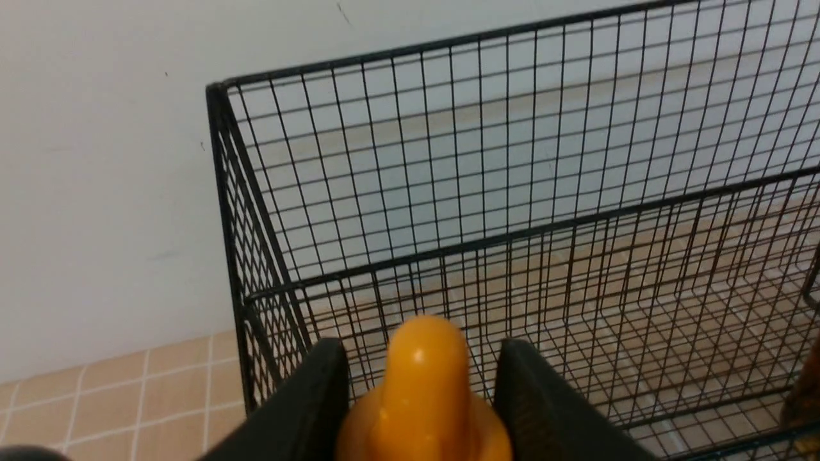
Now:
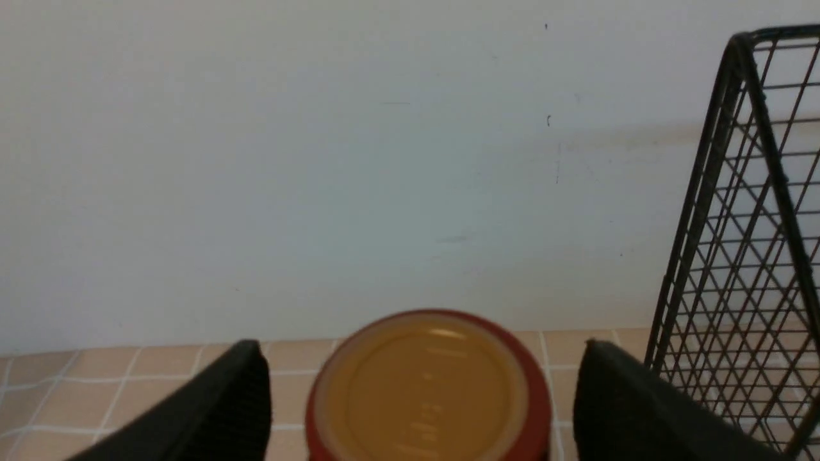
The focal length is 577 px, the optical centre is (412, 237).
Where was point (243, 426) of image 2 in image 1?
on the gripper
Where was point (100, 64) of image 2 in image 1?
out of view
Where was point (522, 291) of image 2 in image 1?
hidden
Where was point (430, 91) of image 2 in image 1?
[94, 145]
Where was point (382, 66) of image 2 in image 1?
[42, 130]
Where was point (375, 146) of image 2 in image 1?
[62, 197]
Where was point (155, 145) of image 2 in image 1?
out of view
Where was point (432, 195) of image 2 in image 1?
[133, 230]
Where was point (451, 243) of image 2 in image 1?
[168, 268]
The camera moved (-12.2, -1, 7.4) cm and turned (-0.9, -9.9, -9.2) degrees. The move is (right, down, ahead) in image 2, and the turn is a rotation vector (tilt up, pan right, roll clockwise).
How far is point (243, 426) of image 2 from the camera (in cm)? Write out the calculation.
Same point in image 1: it moves with the camera, so can't triangulate
Depth by eye ~ 10.1 cm
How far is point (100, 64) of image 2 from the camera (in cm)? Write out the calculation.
Same point in image 1: out of view, so can't triangulate
Depth by eye ~ 28.7 cm
